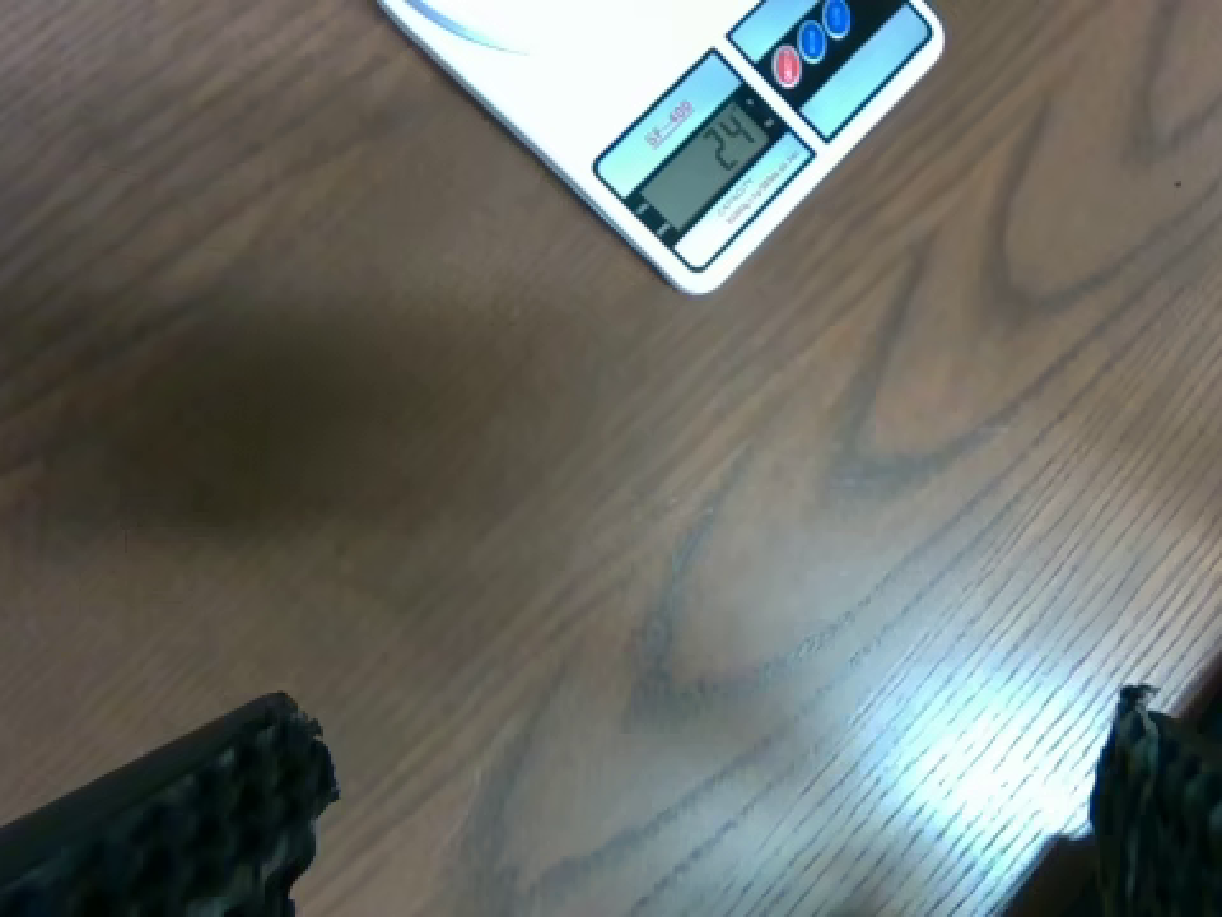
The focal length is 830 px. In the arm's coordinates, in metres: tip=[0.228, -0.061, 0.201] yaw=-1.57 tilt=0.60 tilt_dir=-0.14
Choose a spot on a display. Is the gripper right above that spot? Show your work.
Display: at (698, 174)
Spot straight below the gripper: (657, 629)
Offset right in the image ~ 0.011 m
Offset up in the image ~ 0.166 m
Image right, in the arm's axes = (cos(yaw), sin(yaw)) = (cos(-1.57), sin(-1.57)) = (0.001, -1.000)
Image up, in the arm's axes = (-sin(yaw), cos(yaw)) = (1.000, 0.001)
Move = offset right * image right + offset up * image up = 0.011 * (0.001, -1.000) + 0.166 * (1.000, 0.001) = (0.166, -0.011) m
Target = tip + move = (0.228, -0.061) + (0.166, -0.011) = (0.394, -0.072) m
Length of the move = sqrt(0.166**2 + (-0.011)**2) = 0.166 m
Lined up (within 0.02 m)? 0.166 >= 0.02, so no
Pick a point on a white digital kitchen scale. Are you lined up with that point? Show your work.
White digital kitchen scale: at (693, 103)
Spot straight below the gripper: (657, 629)
Offset right in the image ~ 0.009 m
Offset up in the image ~ 0.192 m
Image right, in the arm's axes = (cos(yaw), sin(yaw)) = (cos(-1.57), sin(-1.57)) = (0.001, -1.000)
Image up, in the arm's axes = (-sin(yaw), cos(yaw)) = (1.000, 0.001)
Move = offset right * image right + offset up * image up = 0.009 * (0.001, -1.000) + 0.192 * (1.000, 0.001) = (0.192, -0.009) m
Target = tip + move = (0.228, -0.061) + (0.192, -0.009) = (0.420, -0.070) m
Length of the move = sqrt(0.192**2 + (-0.009)**2) = 0.192 m
Lined up (within 0.02 m)? 0.192 >= 0.02, so no
